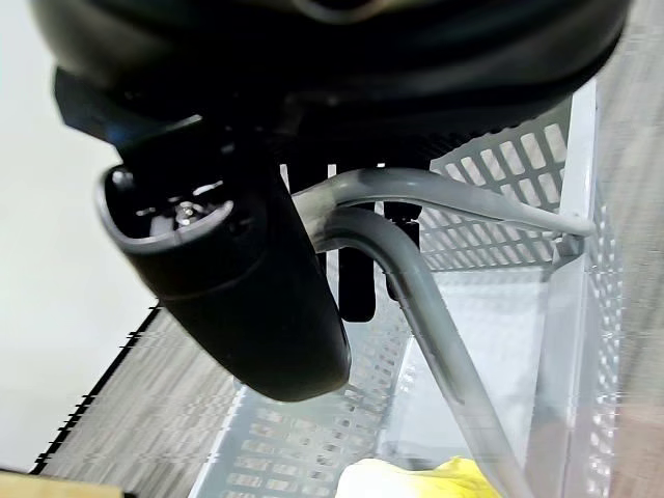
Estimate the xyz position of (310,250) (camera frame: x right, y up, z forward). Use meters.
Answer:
(-0.005, 0.002, 0.068)

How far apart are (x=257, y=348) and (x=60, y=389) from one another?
2033mm

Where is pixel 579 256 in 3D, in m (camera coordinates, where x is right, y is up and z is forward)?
(0.141, 0.001, 0.178)

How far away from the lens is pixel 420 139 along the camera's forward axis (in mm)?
66

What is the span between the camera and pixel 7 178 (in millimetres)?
1306

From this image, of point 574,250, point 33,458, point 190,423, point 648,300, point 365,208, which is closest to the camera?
point 365,208

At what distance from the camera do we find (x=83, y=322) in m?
1.532

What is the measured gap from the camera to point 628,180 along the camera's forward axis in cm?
67.5

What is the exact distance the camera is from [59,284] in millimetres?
1460

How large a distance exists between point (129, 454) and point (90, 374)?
1.820 ft

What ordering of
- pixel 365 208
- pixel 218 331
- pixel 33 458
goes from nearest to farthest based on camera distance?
pixel 218 331
pixel 365 208
pixel 33 458

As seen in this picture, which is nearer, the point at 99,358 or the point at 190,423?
the point at 190,423

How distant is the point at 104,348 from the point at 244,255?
6.489 ft

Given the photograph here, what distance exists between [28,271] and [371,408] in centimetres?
174.4

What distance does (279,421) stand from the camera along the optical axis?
282mm

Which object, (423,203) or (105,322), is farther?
(105,322)

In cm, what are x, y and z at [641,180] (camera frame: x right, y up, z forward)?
(65.9, 16.8, 65.6)

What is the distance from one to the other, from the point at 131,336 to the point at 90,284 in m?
0.338

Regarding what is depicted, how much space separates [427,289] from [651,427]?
622 mm

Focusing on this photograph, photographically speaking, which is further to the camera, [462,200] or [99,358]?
[99,358]

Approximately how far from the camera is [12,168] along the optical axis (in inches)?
51.66

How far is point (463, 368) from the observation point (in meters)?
0.096

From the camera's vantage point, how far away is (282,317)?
6.6cm
